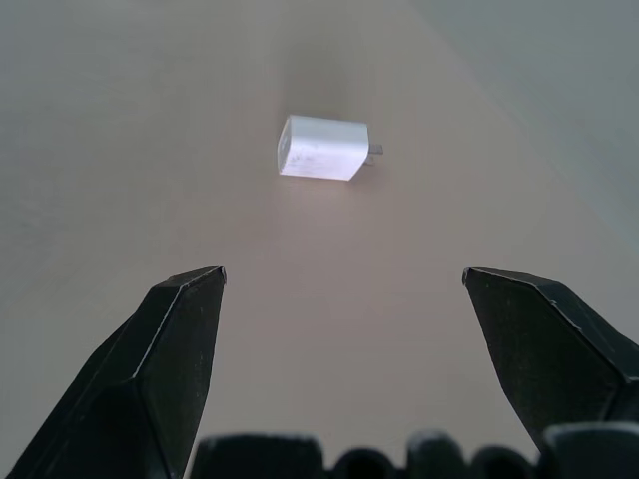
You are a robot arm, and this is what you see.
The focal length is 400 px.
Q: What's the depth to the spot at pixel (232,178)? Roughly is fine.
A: 236 mm
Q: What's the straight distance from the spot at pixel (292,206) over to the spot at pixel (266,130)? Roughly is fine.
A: 54 mm
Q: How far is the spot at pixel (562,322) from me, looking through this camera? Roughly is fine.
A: 68 mm
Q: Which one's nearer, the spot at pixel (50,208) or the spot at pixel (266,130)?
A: the spot at pixel (50,208)
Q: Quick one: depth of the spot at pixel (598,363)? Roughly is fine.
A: 61 mm
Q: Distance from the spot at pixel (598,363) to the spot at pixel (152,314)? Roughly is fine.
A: 74 mm
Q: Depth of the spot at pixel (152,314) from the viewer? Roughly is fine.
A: 69 mm
